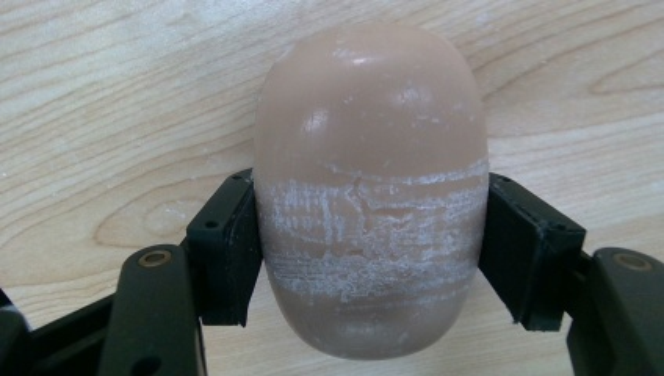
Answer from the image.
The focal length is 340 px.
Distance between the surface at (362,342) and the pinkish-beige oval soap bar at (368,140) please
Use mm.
48 millimetres

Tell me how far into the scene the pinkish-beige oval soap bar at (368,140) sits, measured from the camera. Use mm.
63 millimetres

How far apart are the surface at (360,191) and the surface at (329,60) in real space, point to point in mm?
25 millimetres

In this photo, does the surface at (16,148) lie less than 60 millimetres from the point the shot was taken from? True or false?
false

